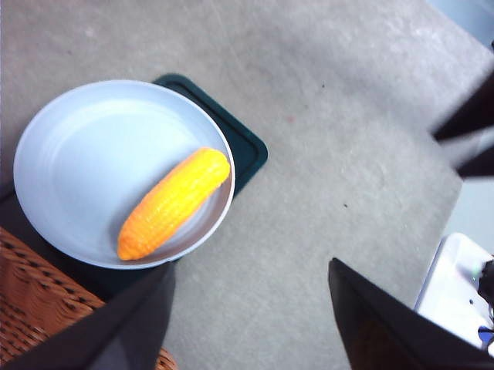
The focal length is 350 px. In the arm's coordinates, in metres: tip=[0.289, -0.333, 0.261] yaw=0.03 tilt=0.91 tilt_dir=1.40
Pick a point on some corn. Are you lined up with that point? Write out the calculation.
Corn: pixel (170, 203)
Spot straight below the gripper: (190, 344)
Gap right in the picture ~ -0.034 m
Gap up in the picture ~ 0.114 m
Picture right, in the arm's axes = (cos(yaw), sin(yaw)) = (cos(0.03), sin(0.03)) = (1.000, 0.030)
Picture up, in the arm's axes = (-sin(yaw), cos(yaw)) = (-0.030, 1.000)
Move = gap right * picture right + gap up * picture up = -0.034 * (1.000, 0.030) + 0.114 * (-0.030, 1.000) = (-0.037, 0.113) m
Goal = tip + move = (0.289, -0.333) + (-0.037, 0.113) = (0.252, -0.220) m
Distance to move = sqrt((-0.037)**2 + 0.113**2) = 0.119 m
Lined up (within 0.02 m)? 0.119 >= 0.02, so no
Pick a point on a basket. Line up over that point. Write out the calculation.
Basket: pixel (42, 301)
Spot straight below the gripper: (190, 344)
Gap right in the picture ~ -0.117 m
Gap up in the picture ~ 0.023 m
Picture right, in the arm's axes = (cos(yaw), sin(yaw)) = (cos(0.03), sin(0.03)) = (1.000, 0.030)
Picture up, in the arm's axes = (-sin(yaw), cos(yaw)) = (-0.030, 1.000)
Move = gap right * picture right + gap up * picture up = -0.117 * (1.000, 0.030) + 0.023 * (-0.030, 1.000) = (-0.118, 0.019) m
Goal = tip + move = (0.289, -0.333) + (-0.118, 0.019) = (0.171, -0.314) m
Distance to move = sqrt((-0.118)**2 + 0.019**2) = 0.120 m
Lined up before the move (within 0.02 m)? 0.120 >= 0.02, so no
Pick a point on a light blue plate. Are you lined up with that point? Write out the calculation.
Light blue plate: pixel (98, 146)
Spot straight below the gripper: (190, 344)
Gap right in the picture ~ -0.114 m
Gap up in the picture ~ 0.184 m
Picture right, in the arm's axes = (cos(yaw), sin(yaw)) = (cos(0.03), sin(0.03)) = (1.000, 0.030)
Picture up, in the arm's axes = (-sin(yaw), cos(yaw)) = (-0.030, 1.000)
Move = gap right * picture right + gap up * picture up = -0.114 * (1.000, 0.030) + 0.184 * (-0.030, 1.000) = (-0.120, 0.181) m
Goal = tip + move = (0.289, -0.333) + (-0.120, 0.181) = (0.169, -0.152) m
Distance to move = sqrt((-0.120)**2 + 0.181**2) = 0.217 m
Lined up (within 0.02 m)? 0.217 >= 0.02, so no
